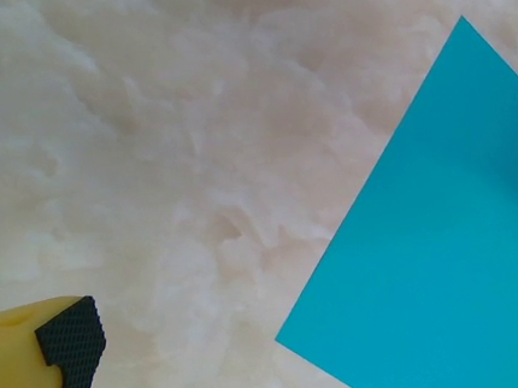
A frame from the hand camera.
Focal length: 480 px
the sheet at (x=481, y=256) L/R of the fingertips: right
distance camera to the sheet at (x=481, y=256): 245 mm
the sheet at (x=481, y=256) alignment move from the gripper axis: right 77 mm, down 84 mm
